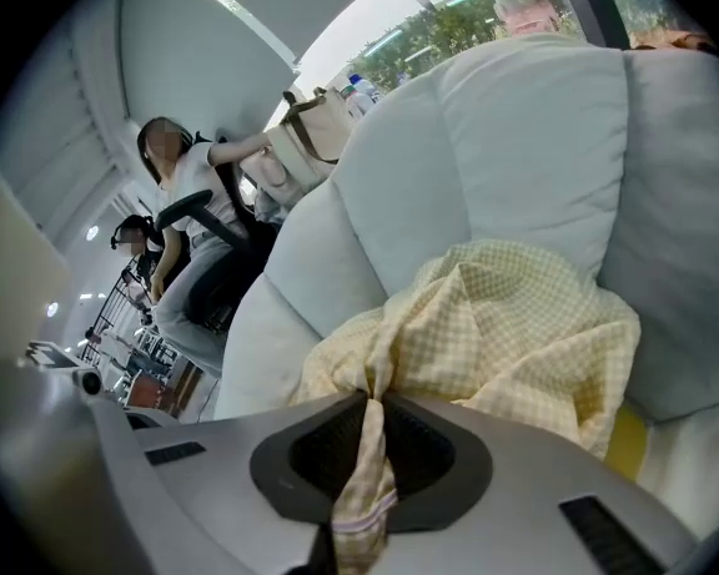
Depth to the spot at (459,243), please. Use metres. Round it.
Answer: 0.20 meters
Please identify which of the spot at (293,217) and the spot at (391,200) is nearest the camera.
Answer: the spot at (391,200)
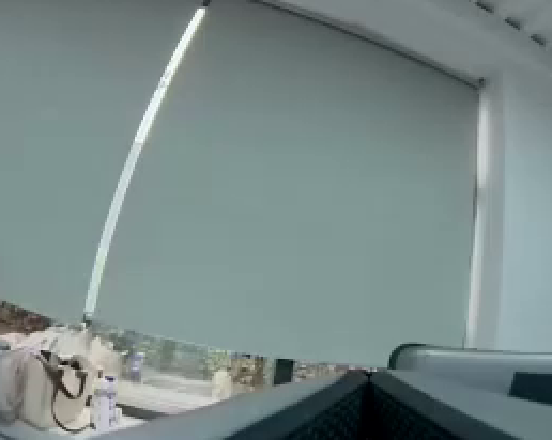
Depth to the spot at (480,45), please. Use metres. Round it.
Answer: 1.58 meters
